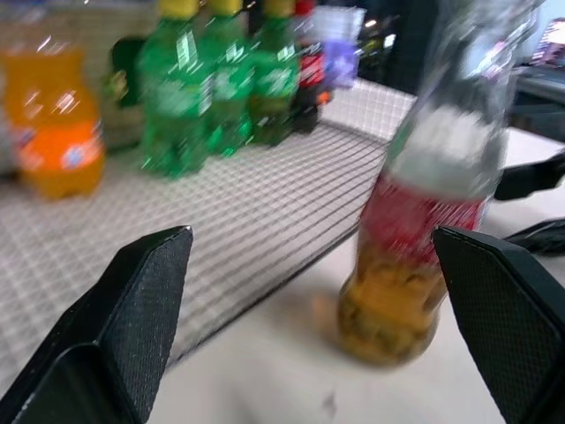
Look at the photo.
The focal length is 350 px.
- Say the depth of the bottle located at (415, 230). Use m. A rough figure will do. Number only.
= 0.15
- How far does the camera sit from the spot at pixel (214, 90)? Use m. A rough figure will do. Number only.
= 0.34
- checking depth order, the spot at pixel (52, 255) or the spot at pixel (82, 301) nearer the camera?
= spot at pixel (82, 301)
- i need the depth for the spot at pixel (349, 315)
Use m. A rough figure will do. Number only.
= 0.19
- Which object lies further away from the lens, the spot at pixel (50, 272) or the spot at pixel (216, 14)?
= spot at pixel (216, 14)
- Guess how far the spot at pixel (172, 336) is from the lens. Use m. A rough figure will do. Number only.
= 0.09
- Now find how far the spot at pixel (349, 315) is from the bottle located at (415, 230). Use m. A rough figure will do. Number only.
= 0.07
